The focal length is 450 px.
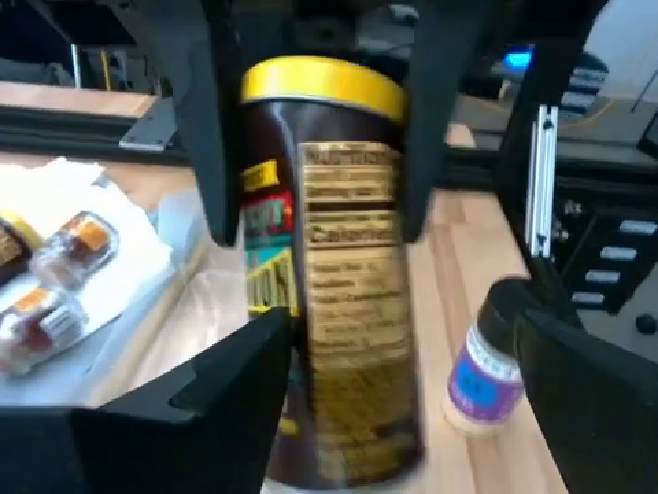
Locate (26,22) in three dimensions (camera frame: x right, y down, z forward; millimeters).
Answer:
(-1350, -1003, 2050)

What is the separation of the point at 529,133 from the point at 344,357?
44.0cm

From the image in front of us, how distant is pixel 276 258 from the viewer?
114 mm

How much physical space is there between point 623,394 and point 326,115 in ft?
0.276

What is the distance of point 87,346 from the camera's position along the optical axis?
1.036 feet

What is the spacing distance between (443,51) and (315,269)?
6.5 centimetres

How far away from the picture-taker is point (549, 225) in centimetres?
44.5

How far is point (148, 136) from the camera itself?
0.517 metres

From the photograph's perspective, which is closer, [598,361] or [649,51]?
[598,361]

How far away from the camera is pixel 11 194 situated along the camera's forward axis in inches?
16.38

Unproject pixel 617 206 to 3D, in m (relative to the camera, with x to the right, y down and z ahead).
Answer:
(0.350, -0.049, 0.517)

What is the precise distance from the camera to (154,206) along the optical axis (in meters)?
0.454

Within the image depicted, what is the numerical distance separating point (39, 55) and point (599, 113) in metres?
3.291

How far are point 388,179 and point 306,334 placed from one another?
0.044 metres

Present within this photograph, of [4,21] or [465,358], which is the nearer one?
[465,358]

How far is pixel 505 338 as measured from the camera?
233 millimetres

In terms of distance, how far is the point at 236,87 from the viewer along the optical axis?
0.130 m

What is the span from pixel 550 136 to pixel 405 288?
413 mm

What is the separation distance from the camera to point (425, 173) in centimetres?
11.3

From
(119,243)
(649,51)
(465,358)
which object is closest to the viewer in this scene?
(465,358)

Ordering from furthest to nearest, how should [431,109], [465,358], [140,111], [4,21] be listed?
[4,21] > [140,111] > [465,358] > [431,109]

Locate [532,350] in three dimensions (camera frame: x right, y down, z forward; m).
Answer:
(0.044, 0.022, 0.093)

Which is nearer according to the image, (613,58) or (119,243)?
(119,243)
